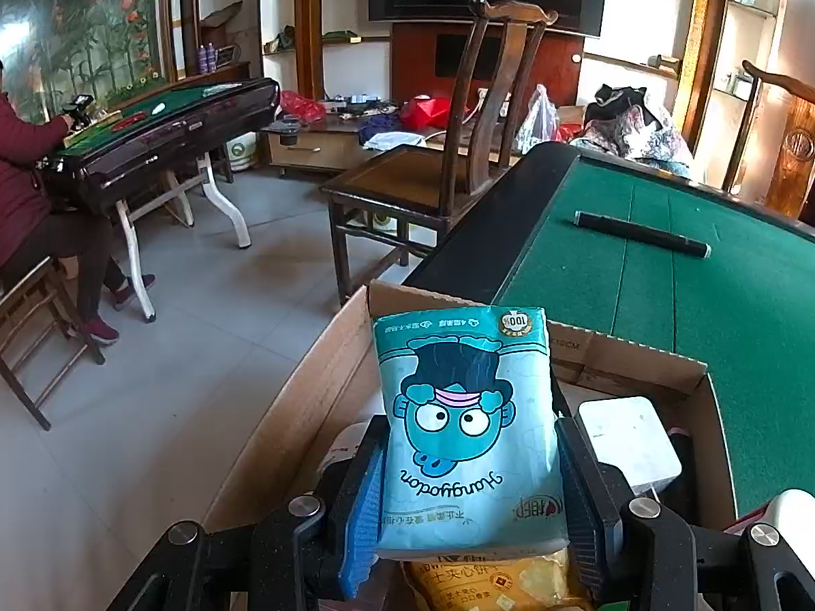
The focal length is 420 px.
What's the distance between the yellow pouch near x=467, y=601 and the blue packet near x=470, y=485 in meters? roughly 0.055 m
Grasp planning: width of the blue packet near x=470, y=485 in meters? About 0.042 m, judging by the image.
